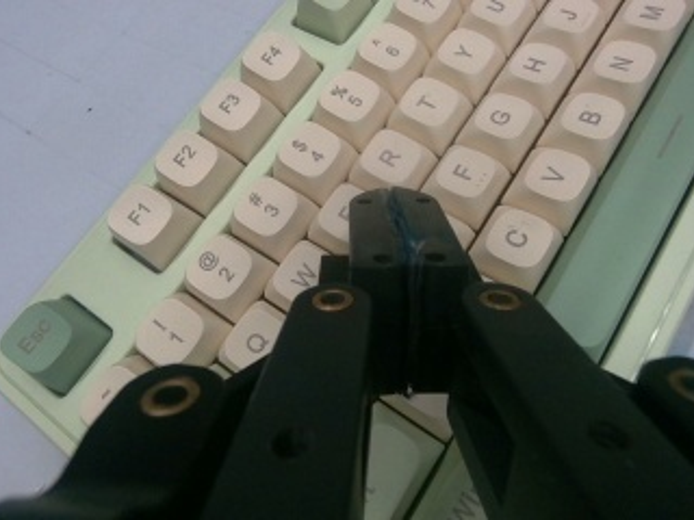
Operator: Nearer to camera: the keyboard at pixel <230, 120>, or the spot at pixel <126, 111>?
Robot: The keyboard at pixel <230, 120>
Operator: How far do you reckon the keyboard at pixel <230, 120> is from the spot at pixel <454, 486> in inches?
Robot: 4.1 in
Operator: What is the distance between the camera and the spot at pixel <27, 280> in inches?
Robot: 6.8 in
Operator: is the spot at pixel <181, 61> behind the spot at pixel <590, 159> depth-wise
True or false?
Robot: True
